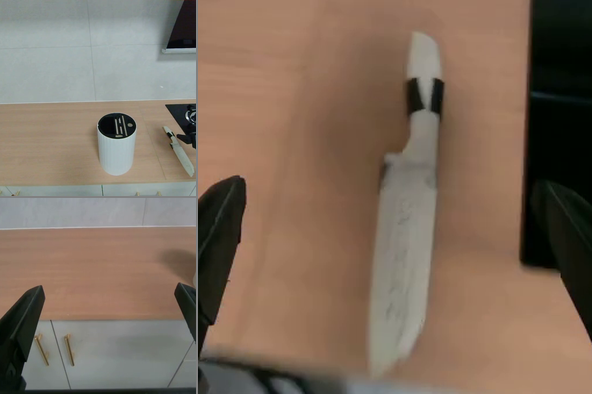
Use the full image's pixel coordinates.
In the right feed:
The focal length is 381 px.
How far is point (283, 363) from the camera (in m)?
0.273
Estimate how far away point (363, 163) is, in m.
0.322
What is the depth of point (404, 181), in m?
0.299
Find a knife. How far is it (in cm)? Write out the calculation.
Pixel: (406, 238)
Edges: (380, 203), (435, 207)
Apparent span = √((435 − 380)² + (207 − 203)²) = 55 px
Actual span ≈ 4.4 cm
Distance from the camera = focal length × actual span / apparent span = 381 × 4.4 / 55 = 30.5 cm
